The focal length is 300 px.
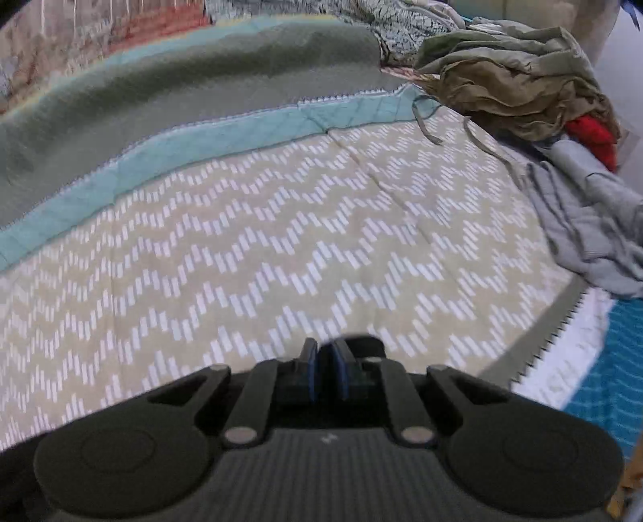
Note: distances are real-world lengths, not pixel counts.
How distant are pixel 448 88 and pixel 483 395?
17.78 inches

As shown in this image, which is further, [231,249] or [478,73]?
[478,73]

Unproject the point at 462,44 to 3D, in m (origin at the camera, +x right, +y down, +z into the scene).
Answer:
(0.201, -0.361, 0.325)

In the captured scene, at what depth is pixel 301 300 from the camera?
179 mm

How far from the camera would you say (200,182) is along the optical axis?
9.48 inches

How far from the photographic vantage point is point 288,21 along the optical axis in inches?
14.97

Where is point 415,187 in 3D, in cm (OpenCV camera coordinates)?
(7.6, -8.2, 25.9)

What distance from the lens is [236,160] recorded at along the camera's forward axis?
0.261m

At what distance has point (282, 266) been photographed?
7.62 inches

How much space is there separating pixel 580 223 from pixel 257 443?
34.3cm

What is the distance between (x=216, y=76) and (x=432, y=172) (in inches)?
13.84

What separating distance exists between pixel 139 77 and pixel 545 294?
1.854 feet

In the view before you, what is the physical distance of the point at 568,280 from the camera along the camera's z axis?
216mm

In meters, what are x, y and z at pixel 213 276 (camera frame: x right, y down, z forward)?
(-0.078, -0.001, 0.186)

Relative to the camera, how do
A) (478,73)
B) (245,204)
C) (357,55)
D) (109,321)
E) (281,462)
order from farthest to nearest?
(357,55) > (478,73) > (245,204) > (109,321) > (281,462)

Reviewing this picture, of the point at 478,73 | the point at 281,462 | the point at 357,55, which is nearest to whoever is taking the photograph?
the point at 281,462

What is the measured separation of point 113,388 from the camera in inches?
5.42

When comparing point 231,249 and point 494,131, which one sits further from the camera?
point 494,131

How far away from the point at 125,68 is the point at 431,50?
1.643 feet

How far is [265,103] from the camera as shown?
1.105 ft

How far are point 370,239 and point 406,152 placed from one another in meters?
0.142

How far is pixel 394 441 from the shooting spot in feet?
0.190

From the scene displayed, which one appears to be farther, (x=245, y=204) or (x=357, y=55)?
(x=357, y=55)
